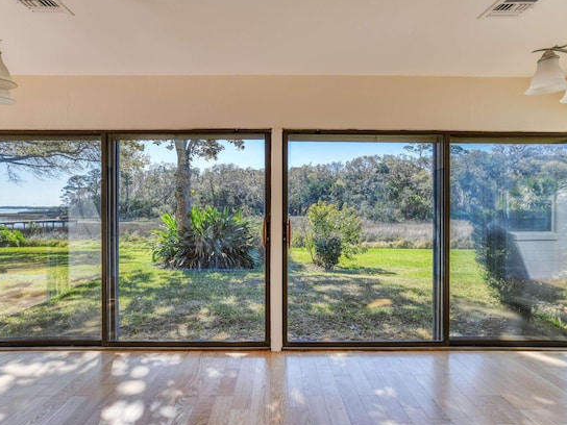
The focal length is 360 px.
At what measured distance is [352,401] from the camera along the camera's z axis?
2.59 m

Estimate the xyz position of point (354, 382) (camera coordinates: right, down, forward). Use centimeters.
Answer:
(57, 136, 286)

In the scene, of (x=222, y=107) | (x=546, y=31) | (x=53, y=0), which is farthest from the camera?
(x=222, y=107)

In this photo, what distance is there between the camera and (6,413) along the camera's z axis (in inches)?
93.9

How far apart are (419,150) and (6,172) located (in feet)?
13.7

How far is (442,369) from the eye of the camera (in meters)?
3.14

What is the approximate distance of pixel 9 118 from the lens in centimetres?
338

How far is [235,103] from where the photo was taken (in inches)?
136

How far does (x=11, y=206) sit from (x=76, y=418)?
7.59 ft

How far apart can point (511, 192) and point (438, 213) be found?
0.77 metres

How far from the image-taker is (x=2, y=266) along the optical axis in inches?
140

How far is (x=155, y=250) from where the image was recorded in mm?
3575

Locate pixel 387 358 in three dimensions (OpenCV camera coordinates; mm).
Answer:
(963, 1361, 3337)

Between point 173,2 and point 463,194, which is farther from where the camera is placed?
point 463,194

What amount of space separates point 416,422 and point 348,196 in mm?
2007

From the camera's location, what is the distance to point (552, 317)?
3.67 metres

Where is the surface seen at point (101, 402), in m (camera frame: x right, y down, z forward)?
(-1.30, 1.36, 2.52)

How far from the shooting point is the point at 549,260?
12.1ft

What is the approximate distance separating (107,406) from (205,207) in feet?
6.07

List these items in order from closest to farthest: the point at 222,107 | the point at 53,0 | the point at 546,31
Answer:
the point at 53,0 → the point at 546,31 → the point at 222,107

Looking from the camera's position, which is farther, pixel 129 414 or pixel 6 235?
pixel 6 235

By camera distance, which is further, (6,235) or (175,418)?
(6,235)

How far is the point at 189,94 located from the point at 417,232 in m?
2.67
